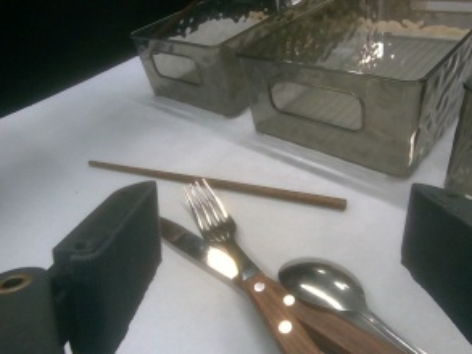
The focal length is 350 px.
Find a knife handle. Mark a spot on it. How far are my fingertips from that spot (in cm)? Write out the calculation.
Where the fingertips would meet: pixel (276, 205), depth ~ 11.2 cm
Knife handle: pixel (264, 290), depth ~ 18.3 cm
Forward = object depth - fingertip depth = 18.3 - 11.2 = 7.1 cm
Right of the fingertips ~ 0.0 cm
Down from the fingertips ~ 5.0 cm
Distance = sqrt(forward**2 + right**2 + down**2) = sqrt(7.1**2 + 0.0**2 + 5.0**2) = 8.7 cm
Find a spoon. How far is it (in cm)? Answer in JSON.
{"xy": [321, 284], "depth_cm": 19.9}
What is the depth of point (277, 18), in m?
0.356
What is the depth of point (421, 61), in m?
0.378
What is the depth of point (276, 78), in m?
0.272
